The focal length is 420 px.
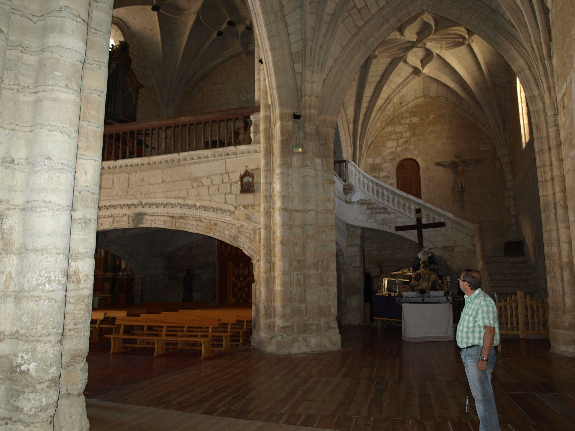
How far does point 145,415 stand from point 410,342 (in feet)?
18.5

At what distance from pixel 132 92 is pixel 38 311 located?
1215cm

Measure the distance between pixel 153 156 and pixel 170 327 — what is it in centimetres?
354

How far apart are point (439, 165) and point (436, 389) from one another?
41.2 ft

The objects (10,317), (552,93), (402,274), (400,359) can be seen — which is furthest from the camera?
(402,274)

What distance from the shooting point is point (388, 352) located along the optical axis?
698cm

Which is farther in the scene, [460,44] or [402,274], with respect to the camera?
[460,44]

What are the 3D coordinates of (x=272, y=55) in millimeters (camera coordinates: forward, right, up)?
(7754, -276, 2955)

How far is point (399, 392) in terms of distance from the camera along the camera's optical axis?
14.7 ft

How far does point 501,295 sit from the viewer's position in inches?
414

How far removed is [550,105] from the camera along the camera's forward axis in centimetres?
748

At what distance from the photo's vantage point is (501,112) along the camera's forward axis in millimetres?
13789

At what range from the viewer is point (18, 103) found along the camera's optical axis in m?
2.72

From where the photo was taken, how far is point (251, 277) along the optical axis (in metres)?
13.5

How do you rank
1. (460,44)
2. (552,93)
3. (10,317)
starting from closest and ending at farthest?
(10,317), (552,93), (460,44)

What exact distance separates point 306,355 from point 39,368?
4918mm

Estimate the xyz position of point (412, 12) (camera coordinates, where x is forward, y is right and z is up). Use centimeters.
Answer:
(855, 256, 414)

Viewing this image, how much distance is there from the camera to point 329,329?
7352 millimetres

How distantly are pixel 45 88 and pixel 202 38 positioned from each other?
1284 centimetres

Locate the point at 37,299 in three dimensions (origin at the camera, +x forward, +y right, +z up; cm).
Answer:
(247, -148, -50)

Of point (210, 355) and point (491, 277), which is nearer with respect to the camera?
point (210, 355)

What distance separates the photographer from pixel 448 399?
13.6 ft

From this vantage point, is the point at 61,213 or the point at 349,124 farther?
the point at 349,124
